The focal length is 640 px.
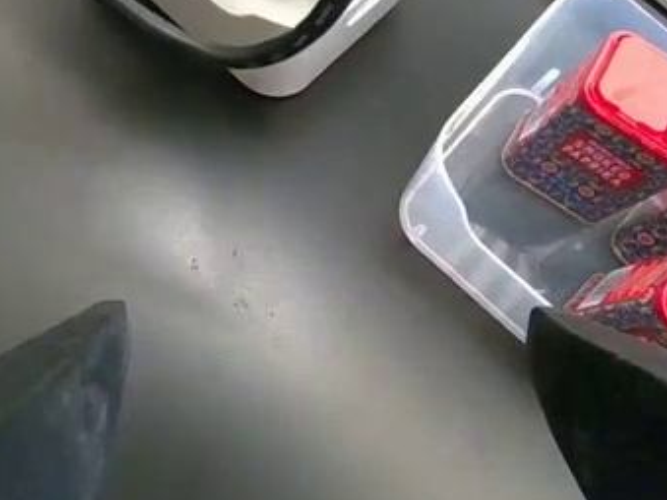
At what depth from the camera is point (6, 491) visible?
0.223 ft

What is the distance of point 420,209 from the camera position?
0.31 metres

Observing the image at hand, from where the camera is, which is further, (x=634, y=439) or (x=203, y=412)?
(x=203, y=412)

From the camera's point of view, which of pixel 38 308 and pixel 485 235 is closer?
pixel 38 308

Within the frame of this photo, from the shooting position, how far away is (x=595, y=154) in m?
0.31

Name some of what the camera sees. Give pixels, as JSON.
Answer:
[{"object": "clear bin", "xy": [500, 237]}]

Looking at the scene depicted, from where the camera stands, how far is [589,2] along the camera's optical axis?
309mm

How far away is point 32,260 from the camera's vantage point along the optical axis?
294mm

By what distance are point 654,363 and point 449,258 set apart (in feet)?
0.80

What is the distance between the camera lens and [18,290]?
28.9 cm

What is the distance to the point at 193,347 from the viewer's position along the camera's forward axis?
0.30 metres

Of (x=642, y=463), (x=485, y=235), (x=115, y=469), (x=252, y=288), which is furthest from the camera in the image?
(x=485, y=235)

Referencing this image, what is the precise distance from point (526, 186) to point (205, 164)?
0.17m

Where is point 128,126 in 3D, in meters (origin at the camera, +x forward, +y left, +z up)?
(0.321, 0.107, 0.064)

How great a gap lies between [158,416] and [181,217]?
9.7cm

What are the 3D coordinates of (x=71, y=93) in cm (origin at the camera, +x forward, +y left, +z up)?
(31.9, 13.8, 8.2)

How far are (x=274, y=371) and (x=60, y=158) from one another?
151 mm

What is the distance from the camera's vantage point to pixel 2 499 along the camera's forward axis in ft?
0.22
